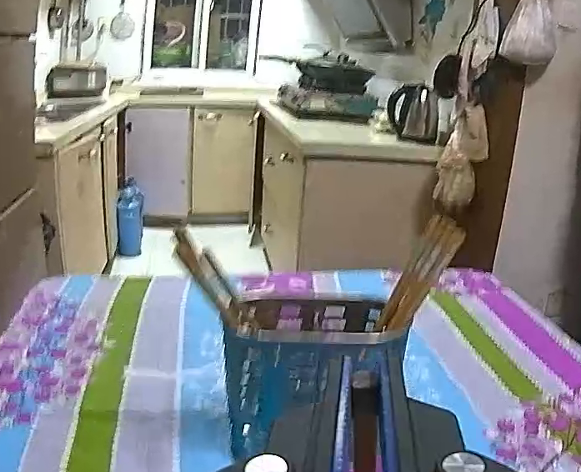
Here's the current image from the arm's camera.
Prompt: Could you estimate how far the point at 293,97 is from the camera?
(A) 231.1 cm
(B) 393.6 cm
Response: (A)

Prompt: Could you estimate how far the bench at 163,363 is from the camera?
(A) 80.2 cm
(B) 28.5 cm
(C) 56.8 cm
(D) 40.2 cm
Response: (C)

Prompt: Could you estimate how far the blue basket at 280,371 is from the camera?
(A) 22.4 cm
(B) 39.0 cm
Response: (B)

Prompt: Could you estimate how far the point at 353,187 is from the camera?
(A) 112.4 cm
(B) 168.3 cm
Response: (B)

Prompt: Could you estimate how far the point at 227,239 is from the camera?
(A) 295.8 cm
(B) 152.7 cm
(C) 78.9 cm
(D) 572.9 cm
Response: (A)

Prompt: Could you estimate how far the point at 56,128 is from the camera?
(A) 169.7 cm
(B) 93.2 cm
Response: (A)

